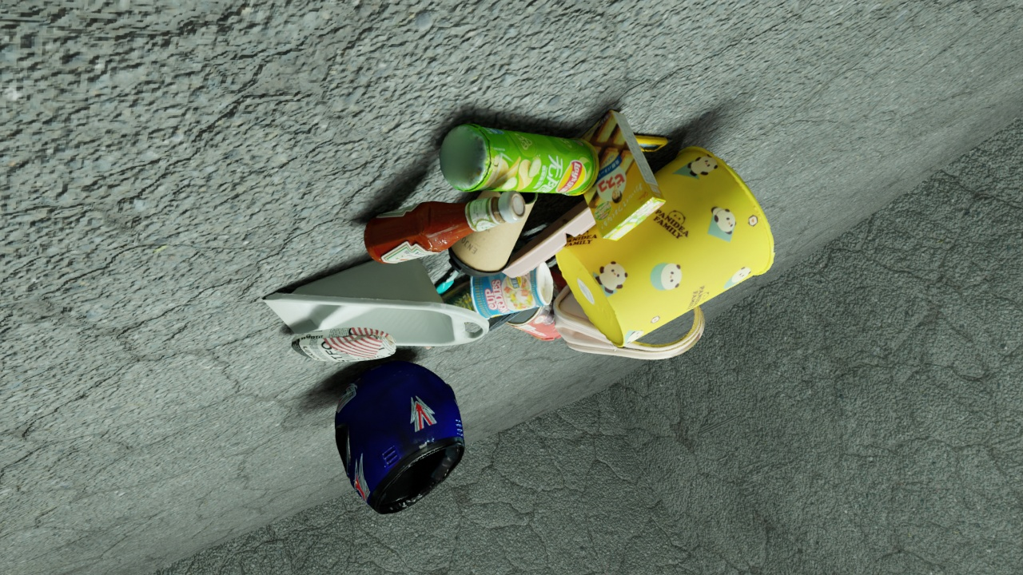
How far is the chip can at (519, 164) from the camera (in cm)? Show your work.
Edge pixels: (439, 156), (598, 163)
Real size across the view ≈ 18.3 cm
Apparent size = √((598 - 439)² + (163 - 156)²) = 159 px
Focal length ≈ 730 px
Distance = focal length × real size / apparent size = 730 × 18.3 / 159 = 84.0 cm
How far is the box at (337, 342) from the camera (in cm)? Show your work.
Edge pixels: (292, 347), (395, 342)
Real size across the view ≈ 14.8 cm
Apparent size = √((395 - 292)² + (347 - 342)²) = 103 px
Distance = focal length × real size / apparent size = 730 × 14.8 / 103 = 104.9 cm
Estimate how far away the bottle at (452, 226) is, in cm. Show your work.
Edge pixels: (365, 246), (524, 200)
Real size across the view ≈ 18.7 cm
Apparent size = √((524 - 365)² + (246 - 200)²) = 166 px
Distance = focal length × real size / apparent size = 730 × 18.7 / 166 = 82.2 cm
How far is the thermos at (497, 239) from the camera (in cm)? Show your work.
Edge pixels: (451, 261), (537, 198)
Real size across the view ≈ 13.9 cm
Apparent size = √((537 - 451)² + (261 - 198)²) = 107 px
Distance = focal length × real size / apparent size = 730 × 13.9 / 107 = 94.8 cm
